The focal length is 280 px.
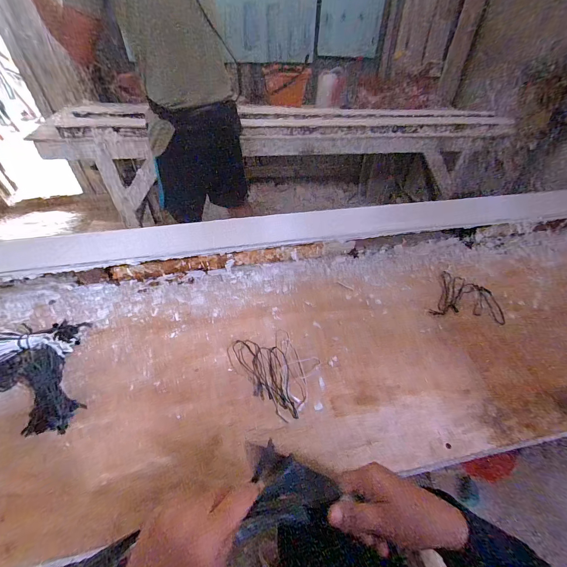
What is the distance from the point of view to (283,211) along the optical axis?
2.48 meters

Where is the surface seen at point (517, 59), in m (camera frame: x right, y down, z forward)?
(1.232, -1.179, 1.480)

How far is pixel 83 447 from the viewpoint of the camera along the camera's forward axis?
1.279 ft

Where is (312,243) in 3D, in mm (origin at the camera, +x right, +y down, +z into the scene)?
(67, -95, 660)

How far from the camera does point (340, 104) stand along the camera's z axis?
5.375 feet

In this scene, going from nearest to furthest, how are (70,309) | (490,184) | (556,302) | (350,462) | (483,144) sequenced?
(350,462), (70,309), (556,302), (483,144), (490,184)

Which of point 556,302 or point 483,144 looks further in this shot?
point 483,144

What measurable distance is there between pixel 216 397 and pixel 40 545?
0.24 meters

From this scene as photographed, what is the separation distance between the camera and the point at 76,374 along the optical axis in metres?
0.46

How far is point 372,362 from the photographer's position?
0.51 metres

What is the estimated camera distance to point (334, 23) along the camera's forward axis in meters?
1.74

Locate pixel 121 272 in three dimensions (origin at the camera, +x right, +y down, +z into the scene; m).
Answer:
(-0.339, -0.023, 0.589)

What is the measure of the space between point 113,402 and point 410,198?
2.18 metres

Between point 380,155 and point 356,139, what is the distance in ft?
2.64

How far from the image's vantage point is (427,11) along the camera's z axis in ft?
5.39

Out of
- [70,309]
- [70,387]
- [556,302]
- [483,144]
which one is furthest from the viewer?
[483,144]

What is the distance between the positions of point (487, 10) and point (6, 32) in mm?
2720

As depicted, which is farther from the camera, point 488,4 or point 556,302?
point 488,4

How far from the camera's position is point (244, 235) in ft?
2.21

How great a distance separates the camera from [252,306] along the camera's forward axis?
581mm

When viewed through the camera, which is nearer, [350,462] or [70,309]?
[350,462]

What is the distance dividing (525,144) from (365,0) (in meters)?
1.26

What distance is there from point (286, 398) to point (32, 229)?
2309 mm
